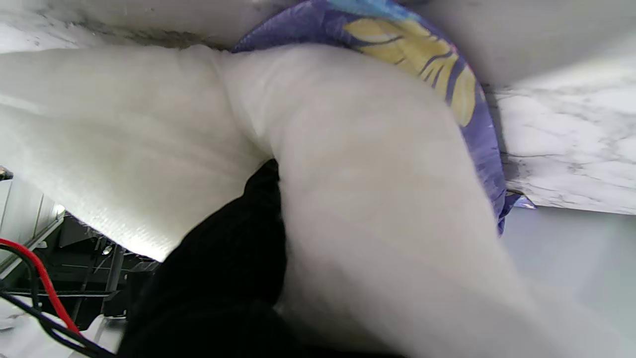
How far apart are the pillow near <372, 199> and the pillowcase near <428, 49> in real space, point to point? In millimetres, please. 50 mm
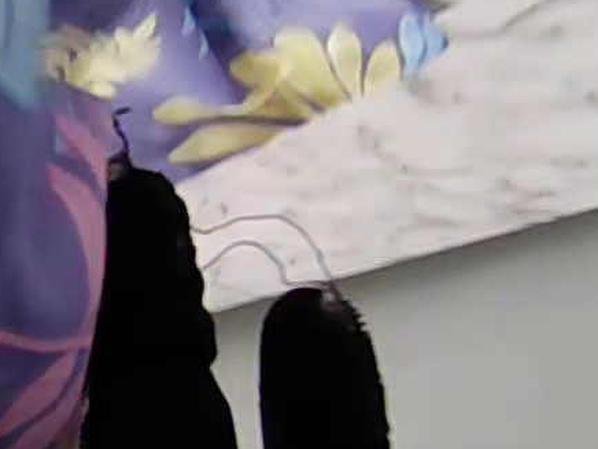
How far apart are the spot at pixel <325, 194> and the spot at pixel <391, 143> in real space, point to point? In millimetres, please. 61 mm
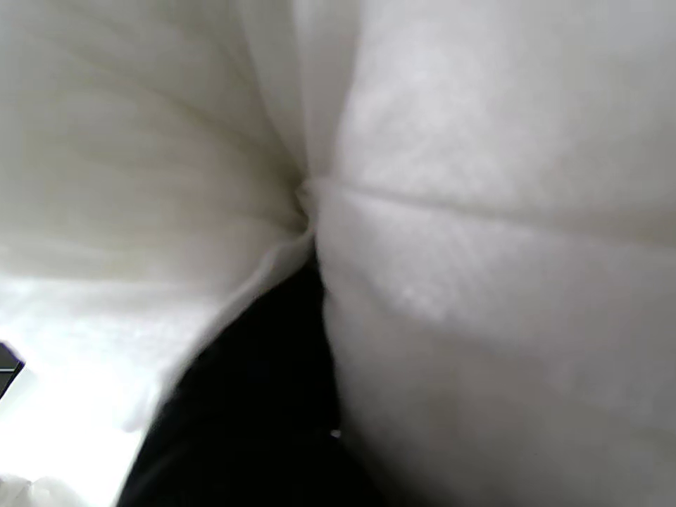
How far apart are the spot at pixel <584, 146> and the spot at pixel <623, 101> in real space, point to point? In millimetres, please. 10 mm
